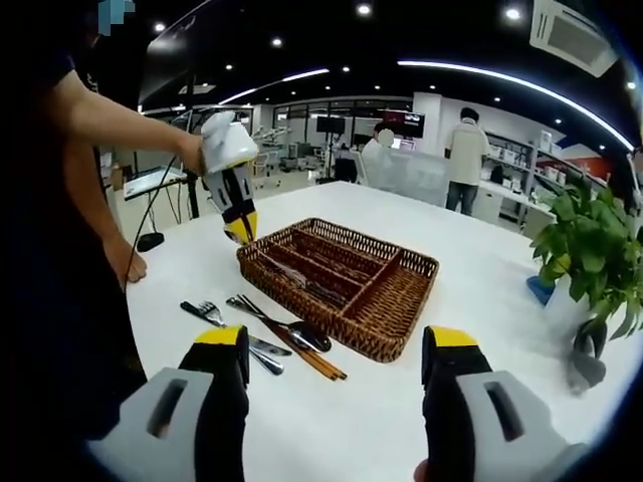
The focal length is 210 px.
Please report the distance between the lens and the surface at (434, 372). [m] Approximately 0.074 m.
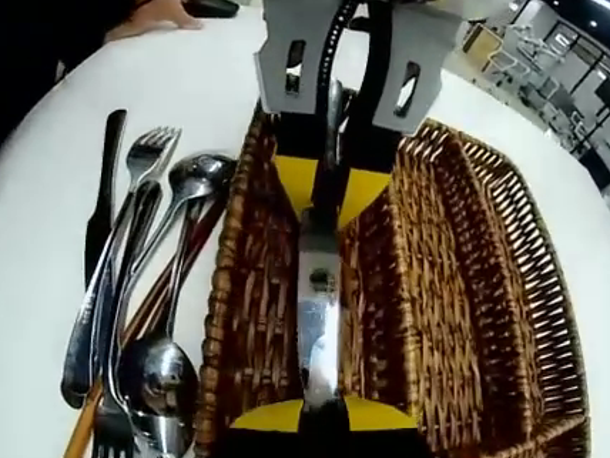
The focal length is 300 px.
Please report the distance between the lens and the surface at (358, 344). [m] Approximately 0.188 m.
